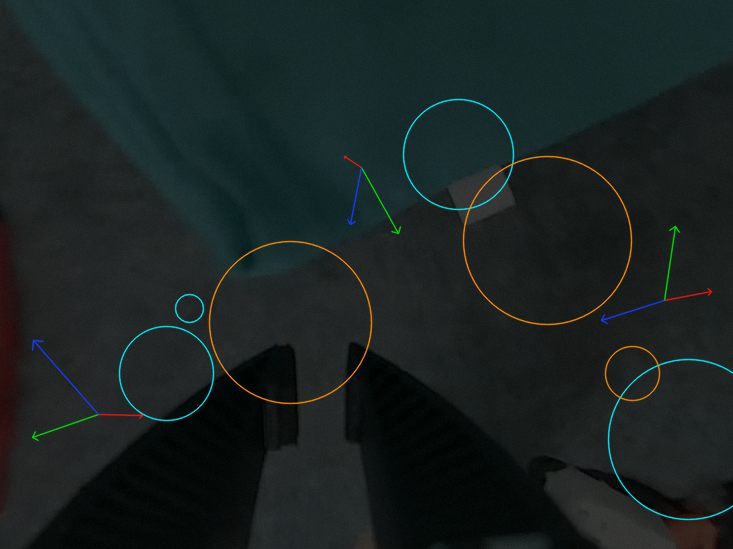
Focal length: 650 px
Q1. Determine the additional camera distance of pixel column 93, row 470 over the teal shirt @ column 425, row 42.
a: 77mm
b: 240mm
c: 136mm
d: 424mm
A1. a: 77mm

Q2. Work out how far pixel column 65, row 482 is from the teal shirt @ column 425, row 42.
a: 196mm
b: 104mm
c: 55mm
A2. a: 196mm

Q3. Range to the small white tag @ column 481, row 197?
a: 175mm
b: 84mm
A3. a: 175mm

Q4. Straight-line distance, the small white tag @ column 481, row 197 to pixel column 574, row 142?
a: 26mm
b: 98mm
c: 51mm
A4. a: 26mm

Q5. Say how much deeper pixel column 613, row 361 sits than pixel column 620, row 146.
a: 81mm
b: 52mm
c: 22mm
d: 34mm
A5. b: 52mm

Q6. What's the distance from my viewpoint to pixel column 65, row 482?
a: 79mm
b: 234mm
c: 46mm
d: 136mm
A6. b: 234mm

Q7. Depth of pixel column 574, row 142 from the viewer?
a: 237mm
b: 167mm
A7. b: 167mm

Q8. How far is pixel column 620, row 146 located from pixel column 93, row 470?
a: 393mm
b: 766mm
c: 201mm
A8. c: 201mm

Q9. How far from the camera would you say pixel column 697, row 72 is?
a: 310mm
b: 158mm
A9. b: 158mm

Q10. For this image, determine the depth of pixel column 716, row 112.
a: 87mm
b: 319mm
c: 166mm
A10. c: 166mm

